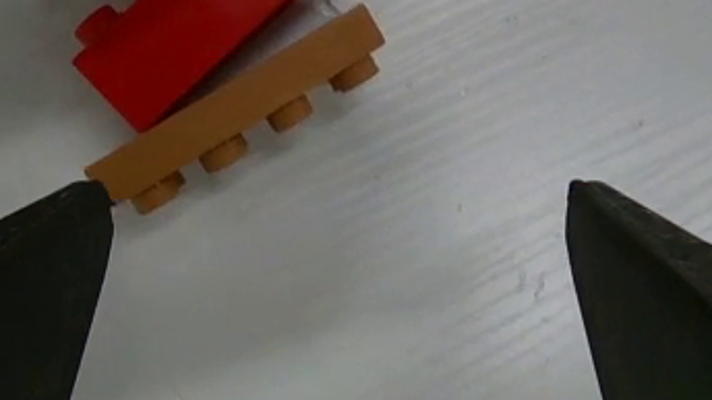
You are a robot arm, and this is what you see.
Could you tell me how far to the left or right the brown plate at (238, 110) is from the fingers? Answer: Left 1.8 cm
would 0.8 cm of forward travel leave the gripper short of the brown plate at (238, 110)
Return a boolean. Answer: True
